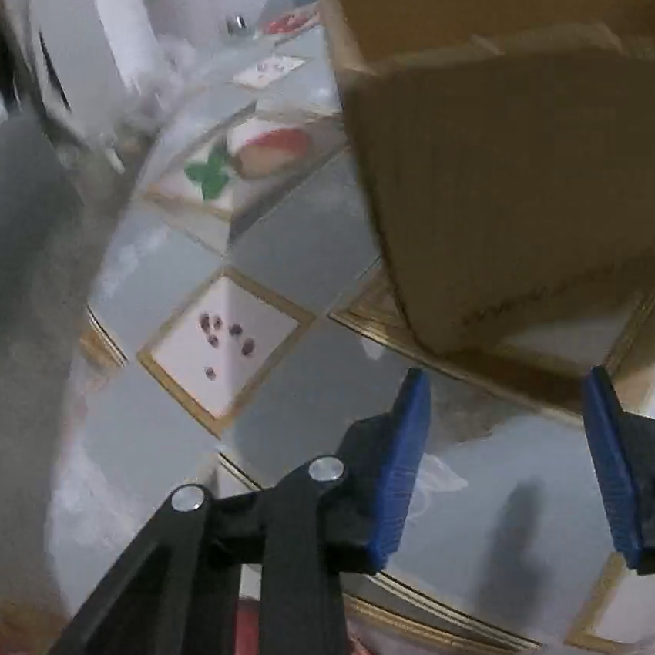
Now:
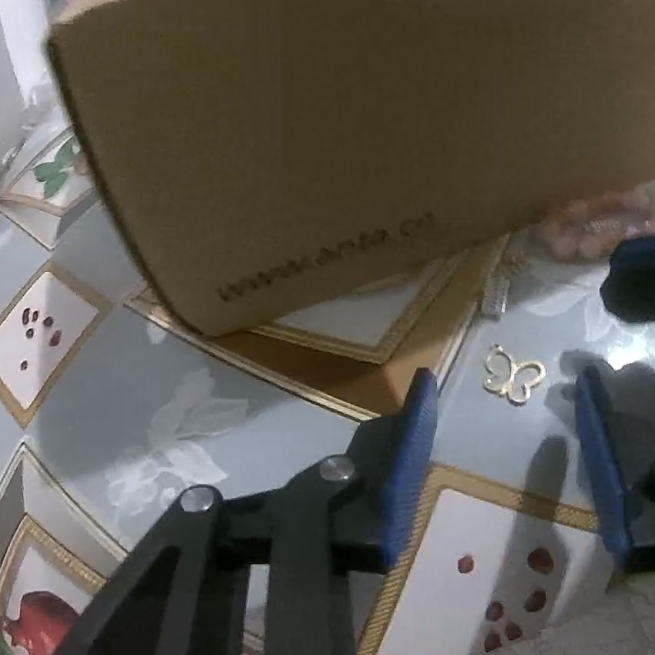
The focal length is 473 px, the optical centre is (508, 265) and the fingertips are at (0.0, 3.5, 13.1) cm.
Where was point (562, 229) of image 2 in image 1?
out of view
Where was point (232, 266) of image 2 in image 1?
[481, 296]
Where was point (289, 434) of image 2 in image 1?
[526, 447]
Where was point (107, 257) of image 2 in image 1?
[299, 268]
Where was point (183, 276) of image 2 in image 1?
[437, 307]
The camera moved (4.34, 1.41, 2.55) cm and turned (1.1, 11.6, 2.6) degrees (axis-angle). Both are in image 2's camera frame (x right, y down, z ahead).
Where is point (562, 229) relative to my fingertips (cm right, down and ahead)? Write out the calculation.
Match in image 1: out of view, so can't triangulate
Depth by eye ≈ 18.7 cm
Right of the camera = (x − centre x) × depth ÷ focal length = (562 − 508) × 18.7 ÷ 473 = 2.1 cm
Down from the camera = (y − centre y) × depth ÷ focal length = (229 − 265) × 18.7 ÷ 473 = -1.4 cm
From the fingertips = (right, down, depth) − fingertips = (2.1, -1.4, 18.7) − (0.0, 3.5, 13.1) = (2.1, -4.9, 5.6) cm
Would closing now pinch that exact spot? no
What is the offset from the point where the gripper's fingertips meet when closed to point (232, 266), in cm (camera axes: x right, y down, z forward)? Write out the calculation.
Match in image 1: (481, 296)
Lens distortion: too large to triangulate
Depth by eye ≈ 12.4 cm
Right of the camera ≈ -8.2 cm
Down from the camera ≈ 0.0 cm
From the fingertips = (right, down, depth) − fingertips = (-8.2, 0.0, 12.4) − (0.0, 3.5, 13.1) = (-8.2, -3.5, -0.7) cm
Would closing now pinch that exact spot? no
